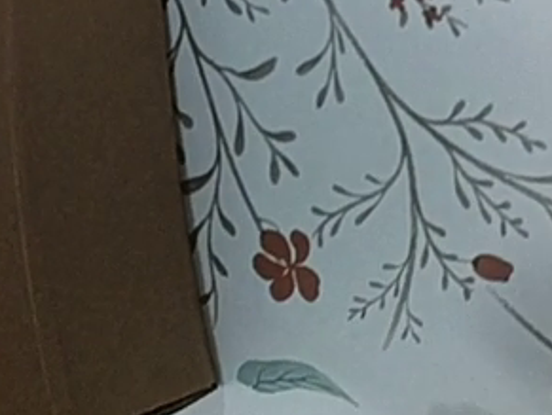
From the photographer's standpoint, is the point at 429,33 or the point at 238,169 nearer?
the point at 429,33

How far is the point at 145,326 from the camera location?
14.7cm

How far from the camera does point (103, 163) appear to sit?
5.61 inches

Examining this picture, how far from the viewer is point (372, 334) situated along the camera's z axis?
14.0 cm

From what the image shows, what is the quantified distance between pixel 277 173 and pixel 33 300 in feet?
0.204

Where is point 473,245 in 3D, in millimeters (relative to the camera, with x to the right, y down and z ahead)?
(40, 8, 126)

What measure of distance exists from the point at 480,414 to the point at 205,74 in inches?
4.05

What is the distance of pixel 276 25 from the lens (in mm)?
147

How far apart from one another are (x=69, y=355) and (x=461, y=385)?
81 mm

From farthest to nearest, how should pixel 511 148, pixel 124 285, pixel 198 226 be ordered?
pixel 198 226 → pixel 124 285 → pixel 511 148

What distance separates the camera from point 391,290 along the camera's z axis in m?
0.137

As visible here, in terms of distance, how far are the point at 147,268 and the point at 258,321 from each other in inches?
1.17

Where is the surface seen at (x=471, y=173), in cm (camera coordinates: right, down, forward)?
(3.9, -0.7, 12.5)

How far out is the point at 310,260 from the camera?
14.7cm

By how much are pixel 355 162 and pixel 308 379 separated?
5.3 cm

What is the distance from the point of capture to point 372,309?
13.9 cm

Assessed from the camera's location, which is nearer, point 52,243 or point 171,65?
point 52,243

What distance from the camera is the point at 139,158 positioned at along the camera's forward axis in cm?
15.2

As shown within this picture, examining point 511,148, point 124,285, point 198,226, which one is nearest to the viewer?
point 511,148

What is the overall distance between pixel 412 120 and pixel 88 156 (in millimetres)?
71

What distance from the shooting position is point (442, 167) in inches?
5.05

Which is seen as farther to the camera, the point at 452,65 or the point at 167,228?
the point at 167,228

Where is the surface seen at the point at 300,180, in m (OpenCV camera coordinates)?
(0.006, -0.006, 0.146)
